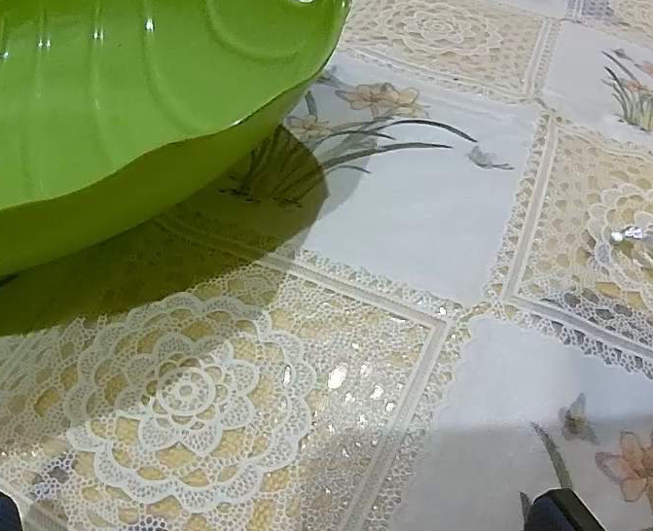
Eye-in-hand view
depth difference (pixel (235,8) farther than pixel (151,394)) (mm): 67
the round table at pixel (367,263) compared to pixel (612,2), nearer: round table at pixel (367,263)
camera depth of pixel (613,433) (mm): 123
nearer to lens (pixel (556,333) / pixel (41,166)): pixel (556,333)
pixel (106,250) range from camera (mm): 160
